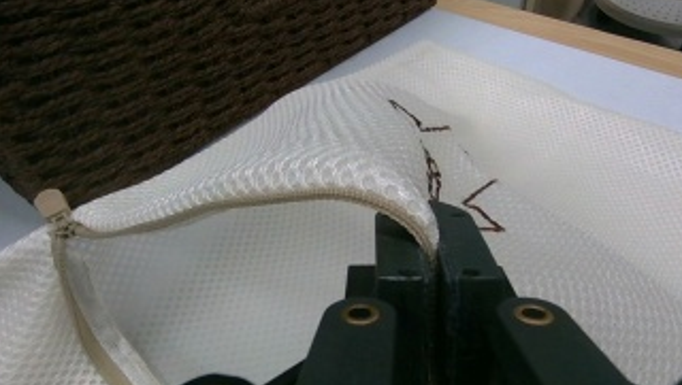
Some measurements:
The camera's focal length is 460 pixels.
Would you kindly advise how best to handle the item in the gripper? Pull gently to avoid tearing it.
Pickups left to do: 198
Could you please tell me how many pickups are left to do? There are 198 pickups left to do.
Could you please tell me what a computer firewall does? It filters network traffic.
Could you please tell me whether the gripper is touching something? Yes, it is.
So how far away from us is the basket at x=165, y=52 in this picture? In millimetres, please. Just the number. 261
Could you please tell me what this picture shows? A dark gripper holds the edge of an open, zippered white mesh bag on a pale table, with a brown woven object behind it.
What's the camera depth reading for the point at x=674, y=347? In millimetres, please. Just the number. 171
